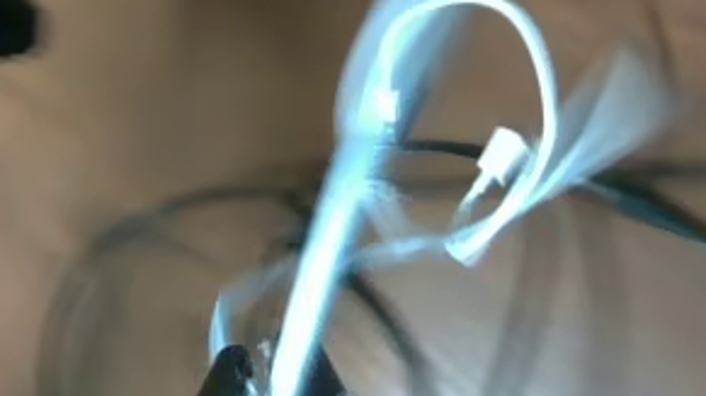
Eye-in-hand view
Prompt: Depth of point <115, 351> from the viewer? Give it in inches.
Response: Looks like 16.5 in.

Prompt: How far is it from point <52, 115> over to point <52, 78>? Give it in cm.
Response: I get 2.5 cm.

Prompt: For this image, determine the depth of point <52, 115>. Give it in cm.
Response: Looks like 47.3 cm.

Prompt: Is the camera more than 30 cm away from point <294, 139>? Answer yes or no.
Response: Yes.

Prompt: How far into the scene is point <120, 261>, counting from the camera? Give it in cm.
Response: Around 42.8 cm.

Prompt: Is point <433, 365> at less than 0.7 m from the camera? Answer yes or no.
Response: Yes.

